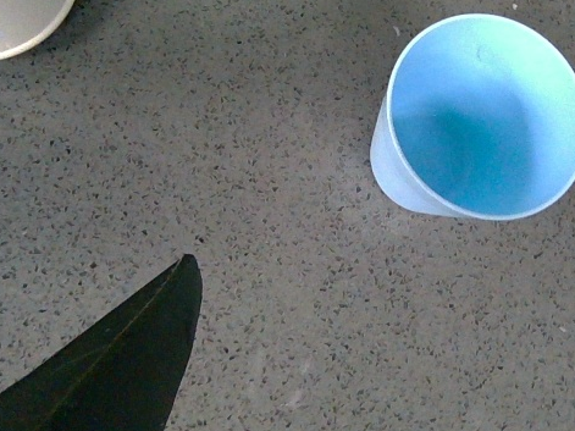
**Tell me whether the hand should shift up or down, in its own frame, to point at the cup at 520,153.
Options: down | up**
down

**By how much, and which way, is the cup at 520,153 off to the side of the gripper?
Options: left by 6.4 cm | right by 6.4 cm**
right by 6.4 cm

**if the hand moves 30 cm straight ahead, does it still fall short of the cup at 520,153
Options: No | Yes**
No

